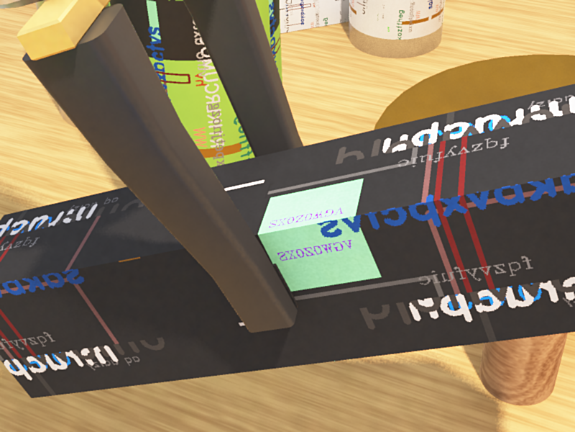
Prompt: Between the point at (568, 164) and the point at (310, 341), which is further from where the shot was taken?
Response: the point at (310, 341)

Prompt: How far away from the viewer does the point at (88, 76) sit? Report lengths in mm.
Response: 160 millimeters

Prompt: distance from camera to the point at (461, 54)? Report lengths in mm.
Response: 614 millimeters

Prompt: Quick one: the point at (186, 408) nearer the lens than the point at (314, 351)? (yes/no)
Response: no

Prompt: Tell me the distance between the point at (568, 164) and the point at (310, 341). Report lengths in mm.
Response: 85 millimeters

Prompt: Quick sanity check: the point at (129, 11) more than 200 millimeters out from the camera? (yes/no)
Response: yes

